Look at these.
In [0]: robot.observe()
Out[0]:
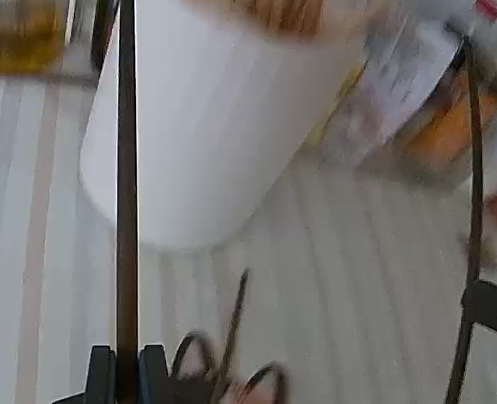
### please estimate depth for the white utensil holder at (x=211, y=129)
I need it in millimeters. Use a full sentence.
The white utensil holder at (x=211, y=129) is at a depth of 253mm.

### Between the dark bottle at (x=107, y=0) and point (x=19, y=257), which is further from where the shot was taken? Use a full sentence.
Of the two, point (x=19, y=257) and the dark bottle at (x=107, y=0), the farther is the dark bottle at (x=107, y=0).

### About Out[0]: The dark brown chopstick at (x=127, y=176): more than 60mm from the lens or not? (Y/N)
Y

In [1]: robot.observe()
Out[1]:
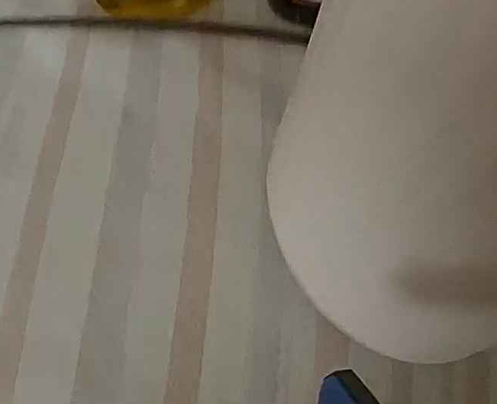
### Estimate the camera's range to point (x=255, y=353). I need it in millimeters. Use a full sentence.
Seen from the camera, point (x=255, y=353) lies at a depth of 198mm.

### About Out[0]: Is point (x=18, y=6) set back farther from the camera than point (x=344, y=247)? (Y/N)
N

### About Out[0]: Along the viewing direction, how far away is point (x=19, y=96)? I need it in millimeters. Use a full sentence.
From the lens, point (x=19, y=96) is about 395mm away.

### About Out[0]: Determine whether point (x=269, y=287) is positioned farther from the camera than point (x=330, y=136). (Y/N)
N

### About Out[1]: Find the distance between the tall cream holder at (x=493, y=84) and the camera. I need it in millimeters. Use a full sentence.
From where the picture was taken, the tall cream holder at (x=493, y=84) is about 80mm away.

